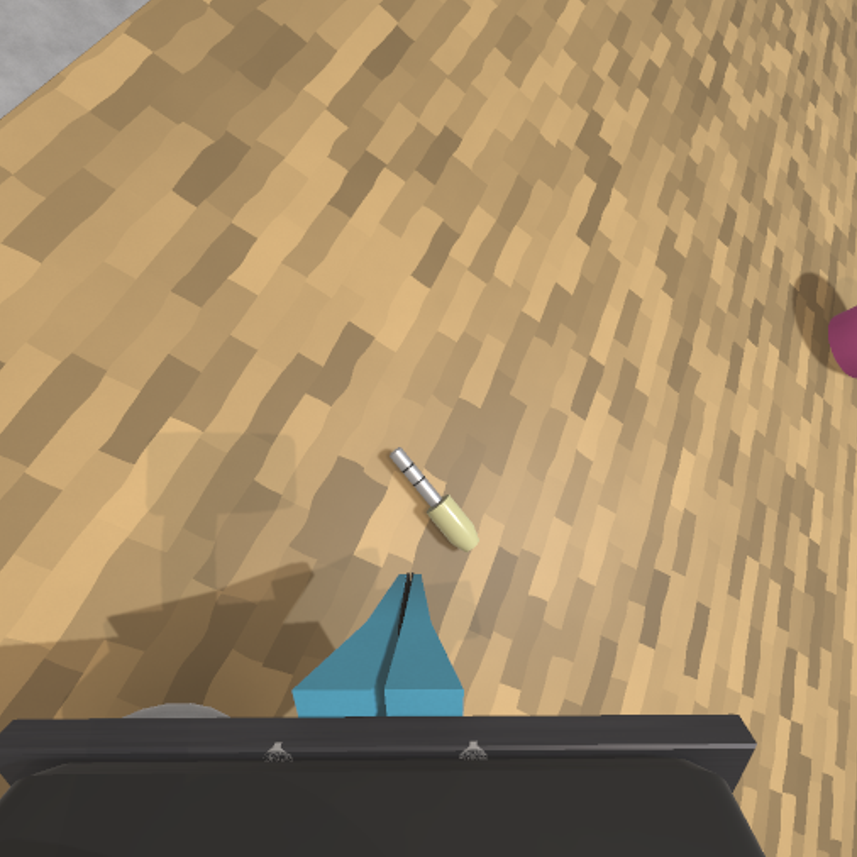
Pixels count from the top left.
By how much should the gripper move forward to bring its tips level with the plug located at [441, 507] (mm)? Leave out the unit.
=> 51
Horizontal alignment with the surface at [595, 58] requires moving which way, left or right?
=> right
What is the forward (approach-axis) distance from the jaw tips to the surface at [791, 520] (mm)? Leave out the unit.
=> 142
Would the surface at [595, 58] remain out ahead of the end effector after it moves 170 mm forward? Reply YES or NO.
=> YES
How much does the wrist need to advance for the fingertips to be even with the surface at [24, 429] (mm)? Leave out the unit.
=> 30
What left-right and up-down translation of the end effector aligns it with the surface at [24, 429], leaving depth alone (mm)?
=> left by 128, up by 39
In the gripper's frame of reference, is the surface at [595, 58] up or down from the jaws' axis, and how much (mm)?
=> up by 223
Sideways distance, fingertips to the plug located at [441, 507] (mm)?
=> right by 7
